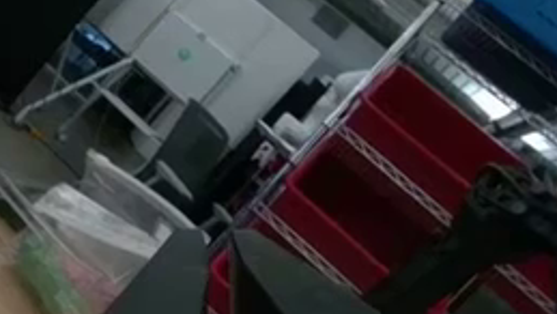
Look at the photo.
Which object, pixel (209, 22) or pixel (411, 186), has more distance to the camera? Use a full sentence. Answer: Comparing how far pixel (209, 22) and pixel (411, 186) are from the camera, the farther is pixel (209, 22).
camera to pixel (284, 213) distance pls
(in feet) Use a full sentence. Answer: From the viewpoint of this photo, pixel (284, 213) is 7.0ft away.
Figure out whether pixel (211, 91) or pixel (207, 158) is nearer the camera. Use a full sentence. Answer: When pixel (207, 158) and pixel (211, 91) are compared by distance to the camera, the closer is pixel (207, 158).
From where this photo was taken, how far away is pixel (426, 284)? (in feet) Use a full sentence. Answer: Looking through the camera, pixel (426, 284) is about 2.4ft away.
How far is pixel (502, 158) from where the picture was taken? (in feet) Use a full sentence. Answer: Along the camera's viewing axis, pixel (502, 158) is 7.7ft out.
